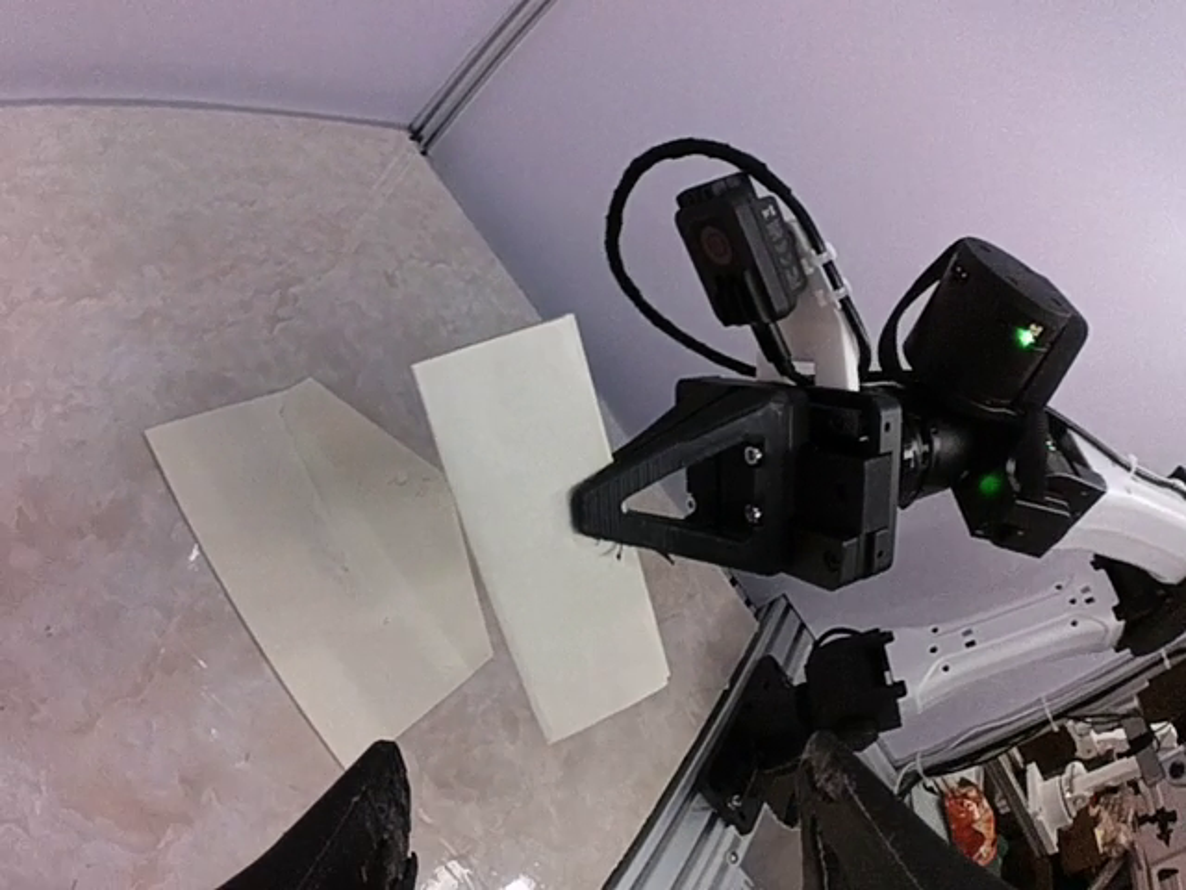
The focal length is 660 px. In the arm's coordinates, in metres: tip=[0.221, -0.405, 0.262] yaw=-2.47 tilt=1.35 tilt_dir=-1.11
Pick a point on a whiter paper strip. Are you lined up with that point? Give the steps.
Whiter paper strip: at (508, 399)
Going straight down, the gripper lands at: (225, 860)
Error right in the image: about -0.006 m (measured parallel to the ground, though from here the point appears right of the landing spot)
Error up in the image: about 0.115 m
Image right, in the arm's axes = (cos(yaw), sin(yaw)) = (cos(-2.47), sin(-2.47)) = (-0.783, -0.622)
Image up, in the arm's axes = (-sin(yaw), cos(yaw)) = (0.622, -0.783)
Move = error right * image right + error up * image up = -0.006 * (-0.783, -0.622) + 0.115 * (0.622, -0.783) = (0.076, -0.086) m
Target = tip + move = (0.221, -0.405) + (0.076, -0.086) = (0.297, -0.491) m
Length of the move = sqrt(0.076^2 + (-0.086)^2) = 0.115 m
Lined up (within 0.02 m)? 0.115 >= 0.02, so no
